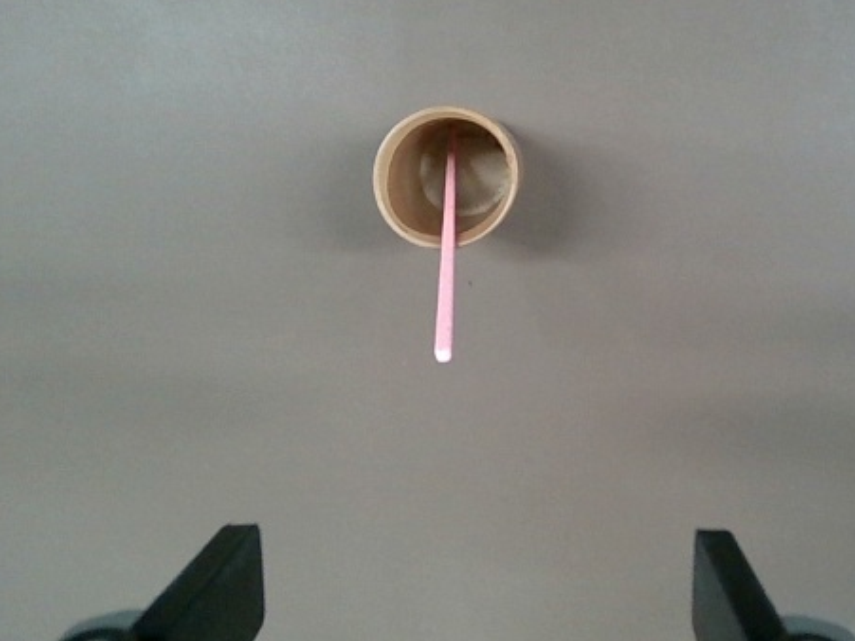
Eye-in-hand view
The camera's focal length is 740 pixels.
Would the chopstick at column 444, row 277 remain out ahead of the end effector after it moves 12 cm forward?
yes
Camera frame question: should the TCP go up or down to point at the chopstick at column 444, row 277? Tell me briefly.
That's a move up.
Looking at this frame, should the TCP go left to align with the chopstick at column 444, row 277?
yes
